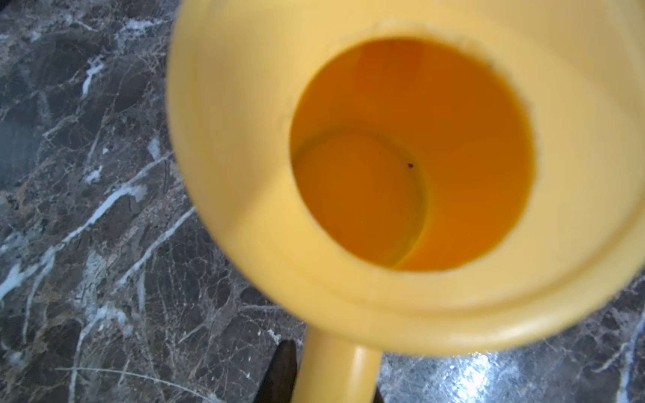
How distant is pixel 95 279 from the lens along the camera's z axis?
15.1 cm

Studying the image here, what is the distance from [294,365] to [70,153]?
0.659ft

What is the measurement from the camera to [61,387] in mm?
139

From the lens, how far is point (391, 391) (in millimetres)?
144

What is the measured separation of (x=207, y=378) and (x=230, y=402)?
0.060 feet

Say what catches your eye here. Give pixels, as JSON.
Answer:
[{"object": "yellow can", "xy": [407, 160]}]

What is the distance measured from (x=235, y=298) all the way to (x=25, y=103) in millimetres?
196

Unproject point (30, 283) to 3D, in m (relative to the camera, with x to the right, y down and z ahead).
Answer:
(-0.181, 0.047, 0.149)

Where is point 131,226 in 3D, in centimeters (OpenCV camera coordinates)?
(-12.2, 1.5, 15.7)

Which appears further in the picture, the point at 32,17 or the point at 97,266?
the point at 32,17

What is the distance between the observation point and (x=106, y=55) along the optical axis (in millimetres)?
179

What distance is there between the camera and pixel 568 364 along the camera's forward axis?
14.9cm

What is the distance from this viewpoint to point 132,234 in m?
0.16

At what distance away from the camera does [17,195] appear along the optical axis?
0.521 ft

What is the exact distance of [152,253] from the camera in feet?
0.51

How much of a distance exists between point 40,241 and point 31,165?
50 millimetres

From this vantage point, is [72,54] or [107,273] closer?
[107,273]
